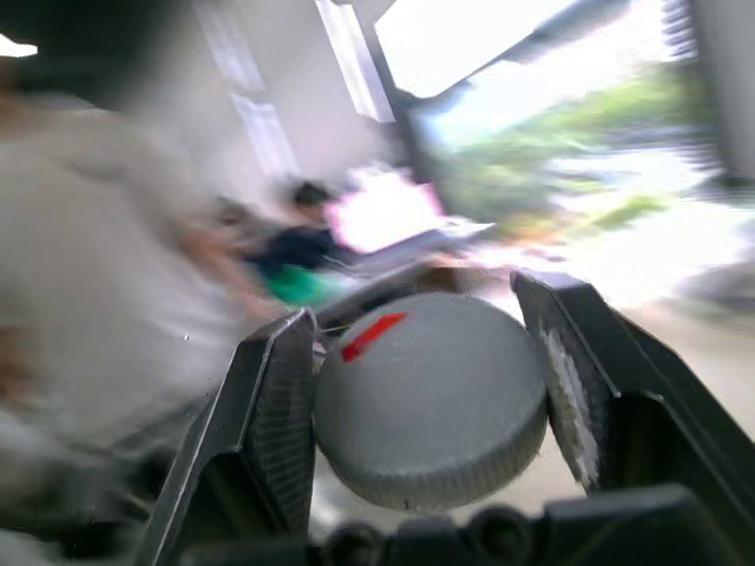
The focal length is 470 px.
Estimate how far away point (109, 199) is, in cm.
91.4
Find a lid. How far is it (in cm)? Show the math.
Position in the image: (429, 401)
Opposite edges: (315, 402), (546, 402)
Span in pixels = 546 - 315 = 231 px
Actual span ~ 4.4 cm
Depth = focal length * actual span / span in pixels = 470 * 4.4 / 231 = 9.0 cm
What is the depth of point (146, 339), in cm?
92.4
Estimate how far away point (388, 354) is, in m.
0.094
